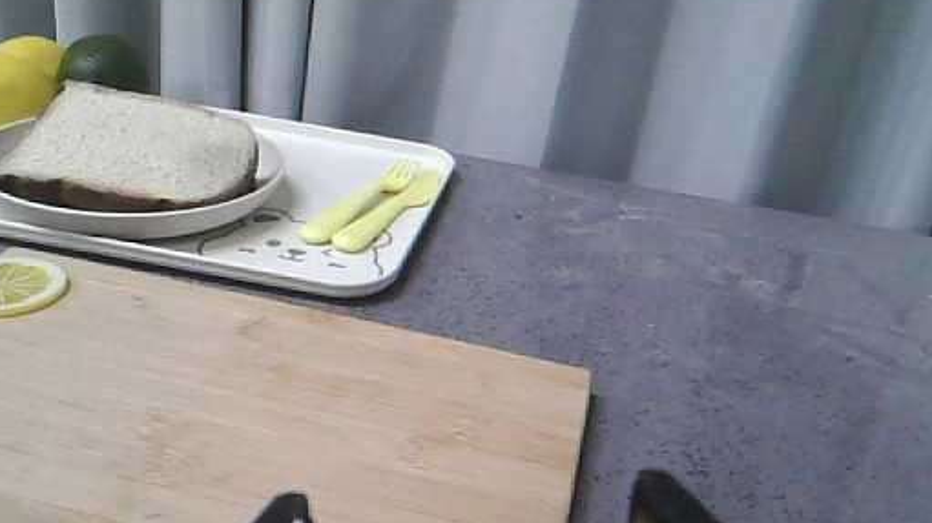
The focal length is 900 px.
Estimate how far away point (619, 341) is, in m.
0.520
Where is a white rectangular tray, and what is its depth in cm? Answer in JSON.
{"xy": [331, 161], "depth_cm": 71.0}
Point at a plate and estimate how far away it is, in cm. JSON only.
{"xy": [124, 225], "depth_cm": 52.9}
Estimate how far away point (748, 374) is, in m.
0.505
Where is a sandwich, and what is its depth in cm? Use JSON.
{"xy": [108, 150], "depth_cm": 55.2}
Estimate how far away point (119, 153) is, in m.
0.551
